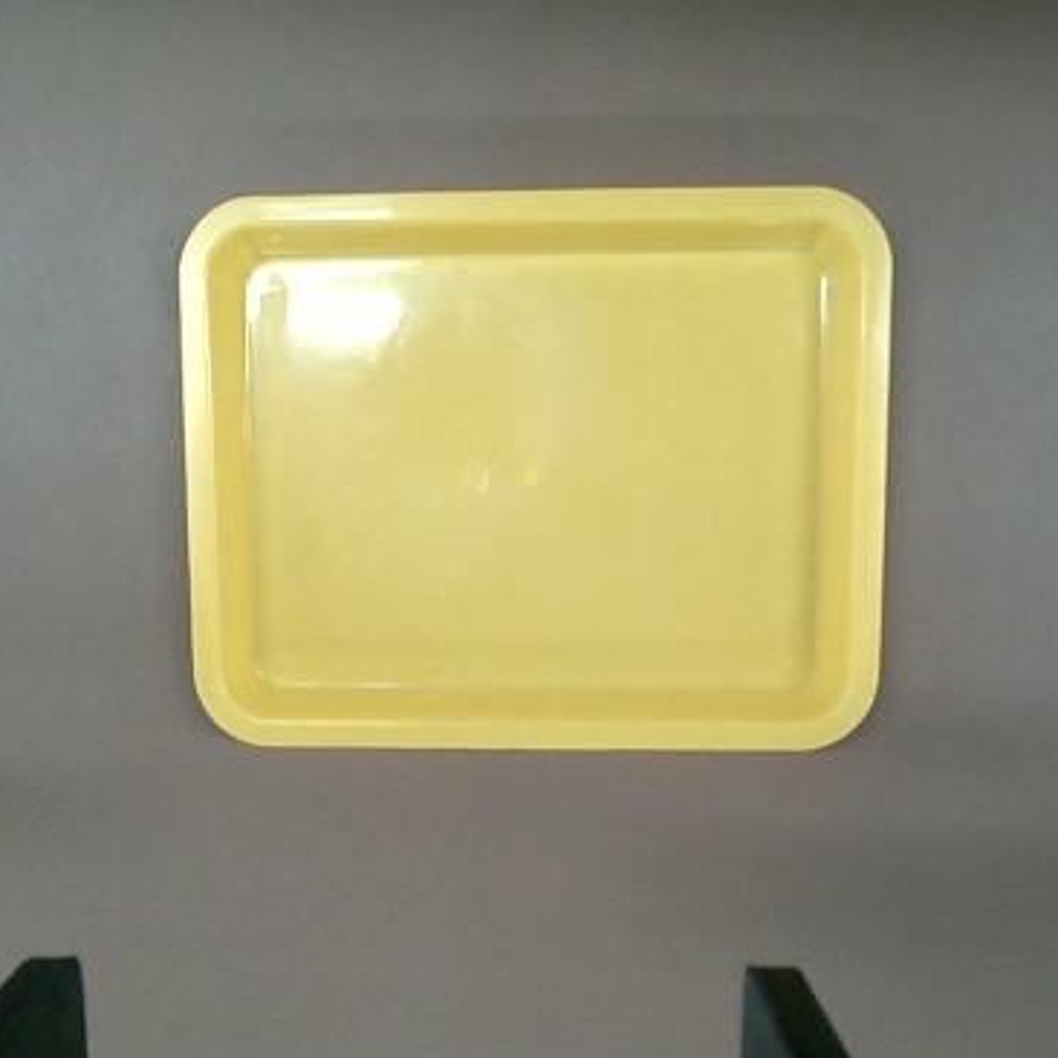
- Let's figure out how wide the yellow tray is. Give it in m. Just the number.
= 0.334
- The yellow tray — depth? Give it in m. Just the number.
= 0.558
